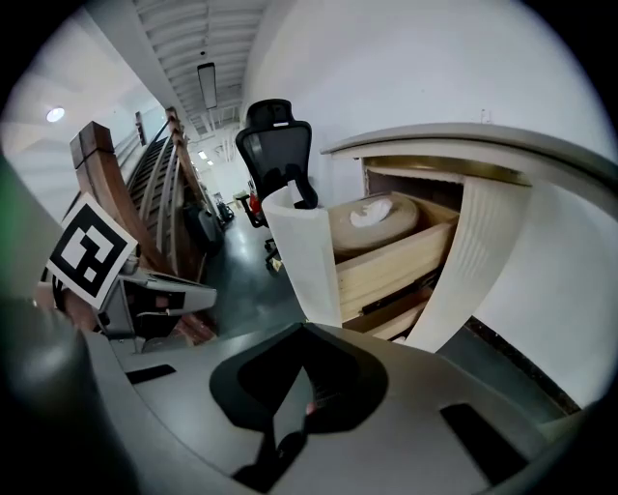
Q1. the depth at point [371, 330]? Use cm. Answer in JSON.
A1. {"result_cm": 27.2}

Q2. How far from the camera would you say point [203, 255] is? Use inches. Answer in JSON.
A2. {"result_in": 62.5}

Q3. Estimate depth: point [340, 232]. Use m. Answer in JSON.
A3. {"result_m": 0.258}

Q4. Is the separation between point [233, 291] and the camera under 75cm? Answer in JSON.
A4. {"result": false}

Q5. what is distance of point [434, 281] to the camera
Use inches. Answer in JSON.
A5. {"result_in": 8.2}

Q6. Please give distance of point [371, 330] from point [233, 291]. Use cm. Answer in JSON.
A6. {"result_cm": 111.9}

